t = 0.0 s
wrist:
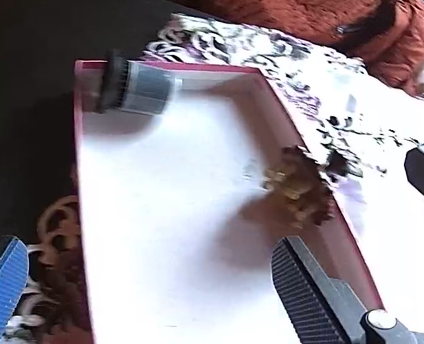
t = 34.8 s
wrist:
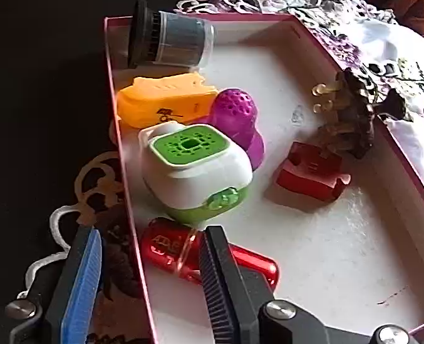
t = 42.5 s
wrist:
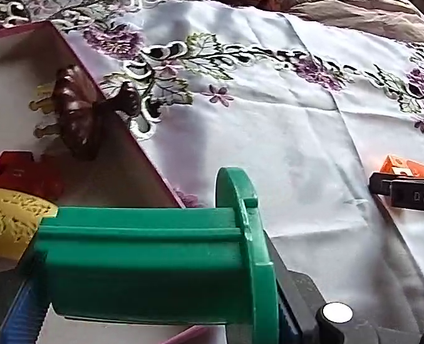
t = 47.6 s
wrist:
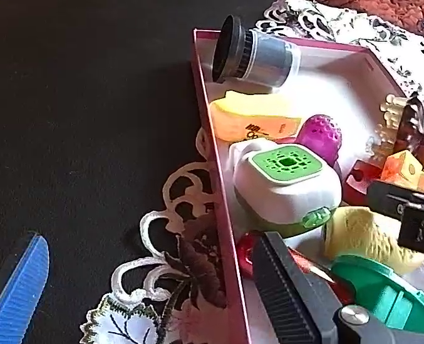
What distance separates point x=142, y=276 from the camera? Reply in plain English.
I'd estimate 20.2 cm.
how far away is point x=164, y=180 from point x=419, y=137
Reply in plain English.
Straight line: 18.6 cm.
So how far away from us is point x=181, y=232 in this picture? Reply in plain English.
It's about 22.4 cm away.
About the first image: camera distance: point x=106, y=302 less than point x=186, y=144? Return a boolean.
true
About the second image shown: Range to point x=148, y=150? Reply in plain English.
About 20.4 cm from the camera.
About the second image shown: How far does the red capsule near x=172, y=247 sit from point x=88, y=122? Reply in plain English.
My estimate is 12.9 cm.
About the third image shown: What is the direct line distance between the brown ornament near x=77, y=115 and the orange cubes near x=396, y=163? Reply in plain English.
Roughly 28.1 cm.
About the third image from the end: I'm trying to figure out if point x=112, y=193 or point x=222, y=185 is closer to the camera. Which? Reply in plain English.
Point x=222, y=185, it seems.
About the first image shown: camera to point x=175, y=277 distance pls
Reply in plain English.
That's 24.9 cm.
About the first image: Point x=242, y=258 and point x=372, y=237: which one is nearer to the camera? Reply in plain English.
Point x=242, y=258 is closest.
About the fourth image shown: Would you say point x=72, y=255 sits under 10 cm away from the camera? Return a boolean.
false
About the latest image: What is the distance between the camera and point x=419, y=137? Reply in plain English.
Roughly 25.4 cm from the viewpoint.
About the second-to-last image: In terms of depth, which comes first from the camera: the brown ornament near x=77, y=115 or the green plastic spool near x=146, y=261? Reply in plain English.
The green plastic spool is closer to the camera.
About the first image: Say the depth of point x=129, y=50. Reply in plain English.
Approximately 41.0 cm.
